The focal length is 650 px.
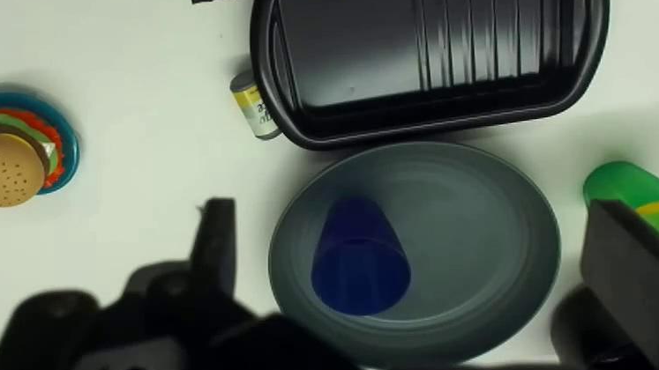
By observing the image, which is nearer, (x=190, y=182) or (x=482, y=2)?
(x=482, y=2)

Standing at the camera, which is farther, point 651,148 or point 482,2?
point 651,148

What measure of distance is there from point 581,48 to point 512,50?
0.049 m

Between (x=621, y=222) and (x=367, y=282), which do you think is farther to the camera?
(x=367, y=282)

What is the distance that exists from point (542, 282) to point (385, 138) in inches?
8.10

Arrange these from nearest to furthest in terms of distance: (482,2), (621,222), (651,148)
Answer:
(621,222) < (482,2) < (651,148)

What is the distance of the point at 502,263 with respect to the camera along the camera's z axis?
0.620 meters

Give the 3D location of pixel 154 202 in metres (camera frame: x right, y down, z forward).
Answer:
(-0.160, 0.016, 0.583)

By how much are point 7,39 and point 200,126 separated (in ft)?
0.558

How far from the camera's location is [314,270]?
1.697ft

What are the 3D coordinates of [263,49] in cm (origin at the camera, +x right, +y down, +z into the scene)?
(-5.0, -10.2, 47.7)

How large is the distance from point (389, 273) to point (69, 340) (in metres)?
0.423

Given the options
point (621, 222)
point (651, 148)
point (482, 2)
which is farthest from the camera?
point (651, 148)

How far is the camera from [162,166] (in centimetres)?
56.3

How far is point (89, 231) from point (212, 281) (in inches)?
20.42

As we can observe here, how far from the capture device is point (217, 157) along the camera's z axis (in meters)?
0.559

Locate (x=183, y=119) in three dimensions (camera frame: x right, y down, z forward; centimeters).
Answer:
(-12.5, -5.6, 53.9)

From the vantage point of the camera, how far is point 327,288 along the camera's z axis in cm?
51.6

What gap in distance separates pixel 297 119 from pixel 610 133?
0.261m

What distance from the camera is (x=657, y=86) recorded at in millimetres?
531

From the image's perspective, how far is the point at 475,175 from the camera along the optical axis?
0.570 meters

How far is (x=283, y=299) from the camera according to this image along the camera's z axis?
1.984 ft

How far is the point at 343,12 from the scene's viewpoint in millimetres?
493
